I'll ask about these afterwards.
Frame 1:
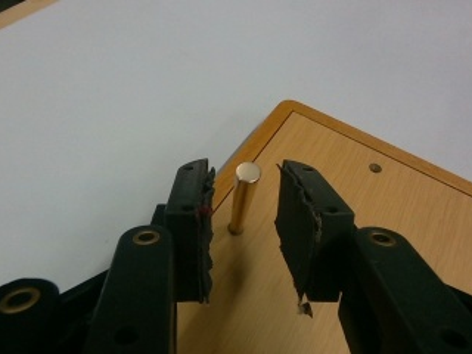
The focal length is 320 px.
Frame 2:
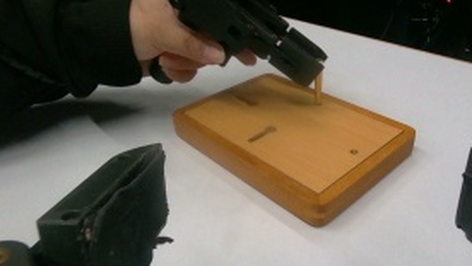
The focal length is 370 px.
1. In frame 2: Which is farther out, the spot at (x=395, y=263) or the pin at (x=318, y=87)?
the pin at (x=318, y=87)
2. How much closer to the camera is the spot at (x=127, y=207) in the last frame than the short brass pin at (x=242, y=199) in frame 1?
2.5 cm
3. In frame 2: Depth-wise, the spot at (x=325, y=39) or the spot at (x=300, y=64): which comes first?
the spot at (x=300, y=64)
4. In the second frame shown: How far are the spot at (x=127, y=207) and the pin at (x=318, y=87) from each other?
approximately 26.7 cm
